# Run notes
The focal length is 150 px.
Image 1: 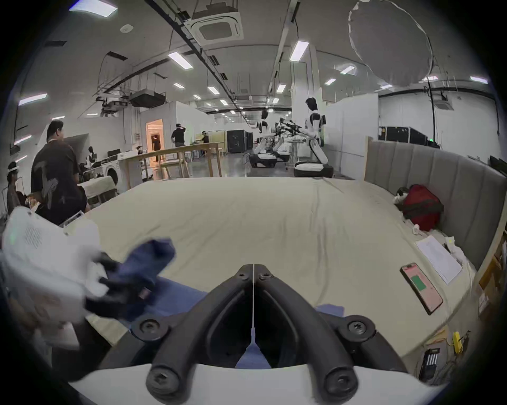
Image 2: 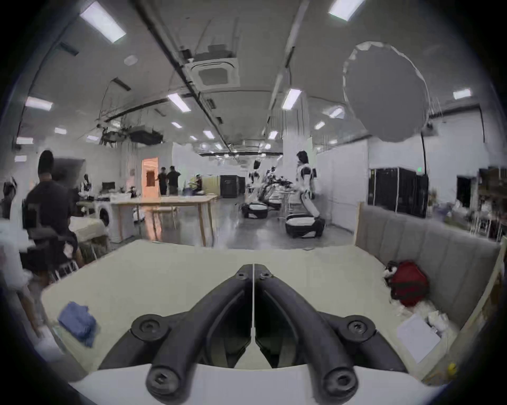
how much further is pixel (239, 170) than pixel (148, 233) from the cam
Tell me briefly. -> Around 6.07 meters deeper.
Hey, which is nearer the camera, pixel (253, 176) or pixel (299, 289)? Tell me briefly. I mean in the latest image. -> Pixel (299, 289), I think.
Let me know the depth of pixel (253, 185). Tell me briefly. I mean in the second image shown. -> Pixel (253, 185) sits about 3.89 meters away.
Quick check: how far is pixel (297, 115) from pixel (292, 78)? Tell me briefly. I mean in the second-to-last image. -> approx 1.63 meters
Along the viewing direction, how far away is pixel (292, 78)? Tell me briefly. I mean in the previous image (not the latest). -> I'd say 4.40 meters.
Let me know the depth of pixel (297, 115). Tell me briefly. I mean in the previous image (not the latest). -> 4.96 meters, roughly.
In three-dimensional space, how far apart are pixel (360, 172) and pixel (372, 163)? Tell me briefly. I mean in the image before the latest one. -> About 1.88 meters.
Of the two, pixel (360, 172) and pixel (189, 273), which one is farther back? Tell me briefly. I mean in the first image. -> Pixel (360, 172) is farther.
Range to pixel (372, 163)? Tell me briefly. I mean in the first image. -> About 0.89 meters from the camera.
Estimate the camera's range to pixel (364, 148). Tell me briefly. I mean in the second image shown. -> Around 2.05 meters.
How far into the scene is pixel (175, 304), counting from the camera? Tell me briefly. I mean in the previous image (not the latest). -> 0.21 meters from the camera.
